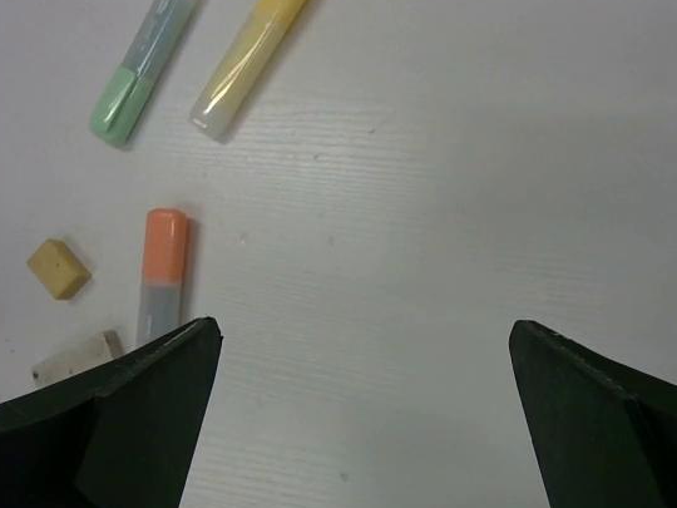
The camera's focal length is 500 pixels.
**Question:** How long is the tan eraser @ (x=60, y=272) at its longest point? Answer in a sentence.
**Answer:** I'd put the tan eraser @ (x=60, y=272) at 35 millimeters.

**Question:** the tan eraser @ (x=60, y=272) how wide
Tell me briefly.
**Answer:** Maybe 24 millimeters.

